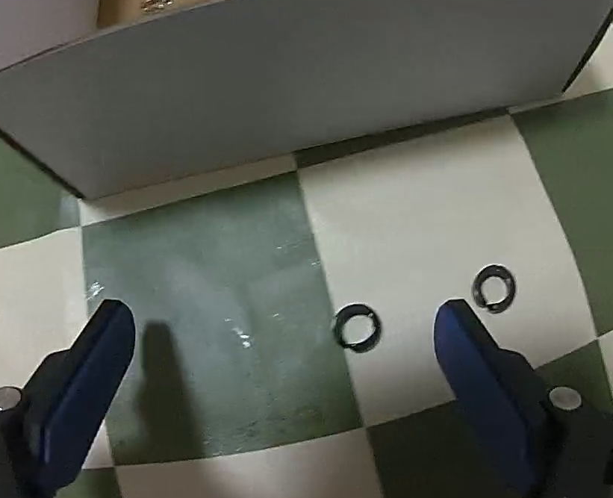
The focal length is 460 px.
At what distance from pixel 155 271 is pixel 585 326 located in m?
0.14

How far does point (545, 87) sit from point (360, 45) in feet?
0.26

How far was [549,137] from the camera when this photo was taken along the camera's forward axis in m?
0.14

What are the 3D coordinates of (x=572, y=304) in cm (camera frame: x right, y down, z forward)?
(8.3, 2.0, 12.5)

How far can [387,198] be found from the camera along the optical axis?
13.9 cm

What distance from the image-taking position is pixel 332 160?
14.4 cm

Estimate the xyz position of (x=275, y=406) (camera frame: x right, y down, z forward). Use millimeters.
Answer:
(-8, 45, 126)

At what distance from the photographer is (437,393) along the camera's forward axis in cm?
12.3

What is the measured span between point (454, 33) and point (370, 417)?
0.344ft

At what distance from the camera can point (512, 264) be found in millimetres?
131

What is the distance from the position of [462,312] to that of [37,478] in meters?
0.10

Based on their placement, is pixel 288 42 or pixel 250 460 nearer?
pixel 288 42

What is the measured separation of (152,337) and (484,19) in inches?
5.08

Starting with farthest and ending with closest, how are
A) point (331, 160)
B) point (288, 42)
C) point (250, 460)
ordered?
point (331, 160) → point (250, 460) → point (288, 42)

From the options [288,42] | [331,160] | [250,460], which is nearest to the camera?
[288,42]

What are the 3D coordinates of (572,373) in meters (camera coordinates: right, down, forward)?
(0.081, 0.041, 0.120)

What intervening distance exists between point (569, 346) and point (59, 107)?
0.515 feet

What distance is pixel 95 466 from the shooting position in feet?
0.40

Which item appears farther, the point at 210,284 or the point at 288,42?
the point at 210,284

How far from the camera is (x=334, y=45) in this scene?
0.10 meters

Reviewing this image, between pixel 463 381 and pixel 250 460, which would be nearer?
pixel 463 381

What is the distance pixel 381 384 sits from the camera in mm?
125

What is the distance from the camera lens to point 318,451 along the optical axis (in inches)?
4.78
